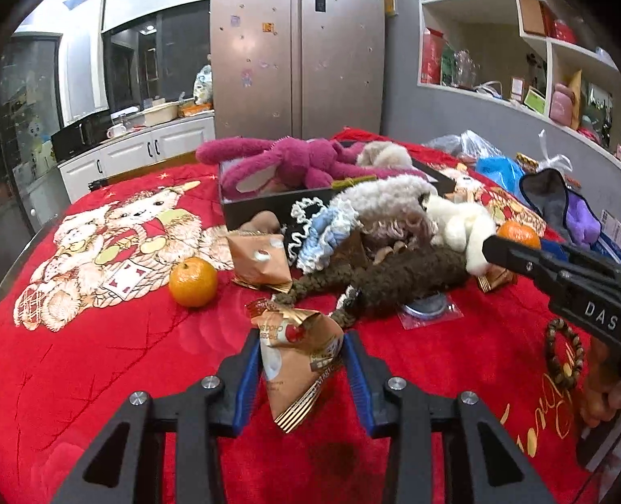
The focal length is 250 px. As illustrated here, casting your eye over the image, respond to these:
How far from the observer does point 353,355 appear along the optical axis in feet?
0.310

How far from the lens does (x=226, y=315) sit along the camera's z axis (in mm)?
170

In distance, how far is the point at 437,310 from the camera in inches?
6.81

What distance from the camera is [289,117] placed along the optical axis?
3.753ft

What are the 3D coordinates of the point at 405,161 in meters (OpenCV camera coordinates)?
(0.129, -0.125, 0.307)

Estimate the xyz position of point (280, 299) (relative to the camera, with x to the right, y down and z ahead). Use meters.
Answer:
(-0.021, 0.032, 0.168)

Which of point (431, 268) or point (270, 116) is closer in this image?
point (431, 268)

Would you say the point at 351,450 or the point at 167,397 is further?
the point at 351,450

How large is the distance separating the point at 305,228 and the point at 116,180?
60.8cm

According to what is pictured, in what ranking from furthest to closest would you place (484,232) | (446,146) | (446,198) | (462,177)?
(446,146) > (462,177) > (446,198) > (484,232)

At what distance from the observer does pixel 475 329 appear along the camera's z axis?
15.8 cm

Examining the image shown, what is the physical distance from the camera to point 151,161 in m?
1.375

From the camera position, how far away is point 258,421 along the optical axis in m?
0.110

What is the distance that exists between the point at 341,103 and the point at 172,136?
1.088 metres

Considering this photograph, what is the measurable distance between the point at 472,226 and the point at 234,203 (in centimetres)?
22.5

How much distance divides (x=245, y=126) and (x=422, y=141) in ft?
2.893

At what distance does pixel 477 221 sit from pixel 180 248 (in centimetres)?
29.2

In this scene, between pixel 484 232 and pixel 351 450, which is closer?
pixel 351 450

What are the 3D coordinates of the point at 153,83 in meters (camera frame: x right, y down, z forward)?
(-1.246, -1.407, 1.369)

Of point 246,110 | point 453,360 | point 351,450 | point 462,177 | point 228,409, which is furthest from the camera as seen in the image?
point 246,110

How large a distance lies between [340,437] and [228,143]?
354 millimetres

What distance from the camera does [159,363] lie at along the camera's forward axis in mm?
133

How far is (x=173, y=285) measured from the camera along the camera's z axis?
164 mm
